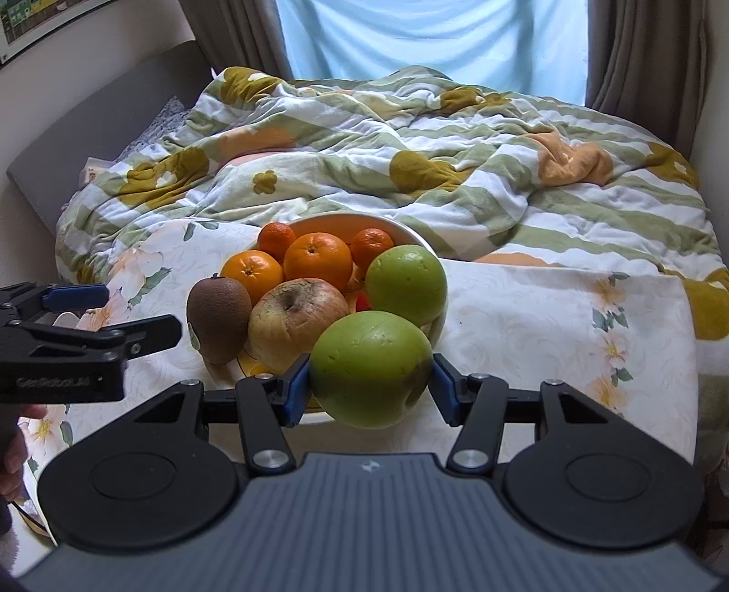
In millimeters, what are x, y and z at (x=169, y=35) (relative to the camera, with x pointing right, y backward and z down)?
(-948, -1087, -1165)

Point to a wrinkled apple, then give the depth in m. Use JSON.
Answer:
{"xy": [296, 318], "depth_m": 0.199}

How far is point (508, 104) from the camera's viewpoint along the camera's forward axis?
0.813m

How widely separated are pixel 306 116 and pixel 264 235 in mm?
668

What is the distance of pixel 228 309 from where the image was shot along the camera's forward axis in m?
0.212

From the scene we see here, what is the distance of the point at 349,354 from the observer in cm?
11.4

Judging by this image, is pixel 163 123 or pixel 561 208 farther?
pixel 163 123

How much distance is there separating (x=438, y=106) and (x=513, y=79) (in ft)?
1.610

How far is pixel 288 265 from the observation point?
0.868 ft

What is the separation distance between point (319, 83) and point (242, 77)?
33.5cm

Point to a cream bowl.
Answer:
(412, 232)

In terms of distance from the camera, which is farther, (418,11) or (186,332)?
(418,11)

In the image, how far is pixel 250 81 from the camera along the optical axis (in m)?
0.927

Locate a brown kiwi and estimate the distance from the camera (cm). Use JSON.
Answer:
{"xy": [218, 314], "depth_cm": 21.0}

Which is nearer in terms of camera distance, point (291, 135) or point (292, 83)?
point (291, 135)

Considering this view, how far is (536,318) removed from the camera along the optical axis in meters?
0.244

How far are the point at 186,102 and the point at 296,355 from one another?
1.577 meters

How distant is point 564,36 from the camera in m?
0.854

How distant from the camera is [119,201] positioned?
31.42 inches

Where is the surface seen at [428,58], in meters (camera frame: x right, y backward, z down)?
(0.240, -1.156, -0.900)

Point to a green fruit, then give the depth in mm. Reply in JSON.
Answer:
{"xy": [405, 284], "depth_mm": 202}
